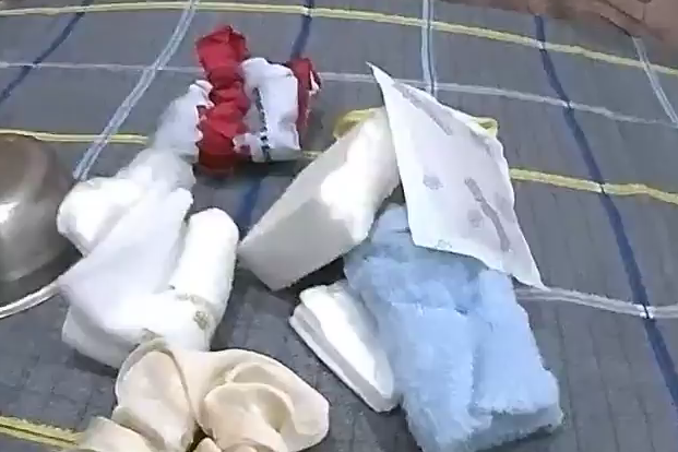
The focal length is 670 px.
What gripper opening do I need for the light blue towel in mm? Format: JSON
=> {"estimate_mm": 54}
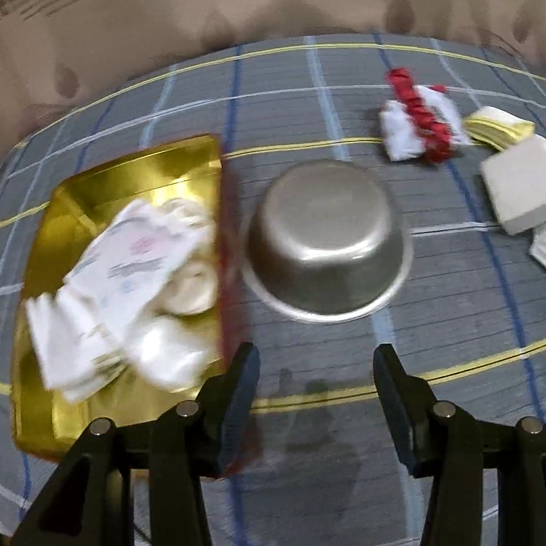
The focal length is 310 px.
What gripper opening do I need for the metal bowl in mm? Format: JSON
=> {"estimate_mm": 112}
